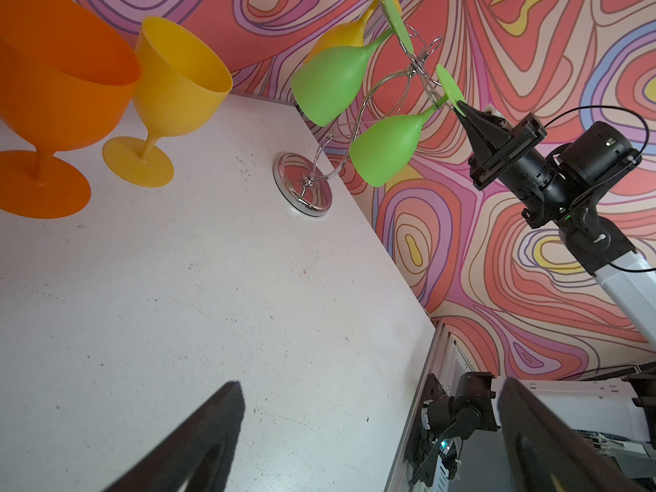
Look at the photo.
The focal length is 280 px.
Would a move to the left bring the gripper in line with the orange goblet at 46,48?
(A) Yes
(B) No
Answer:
A
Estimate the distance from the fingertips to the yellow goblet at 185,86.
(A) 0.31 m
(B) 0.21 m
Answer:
A
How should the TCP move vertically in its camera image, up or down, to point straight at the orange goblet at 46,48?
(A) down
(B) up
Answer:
B
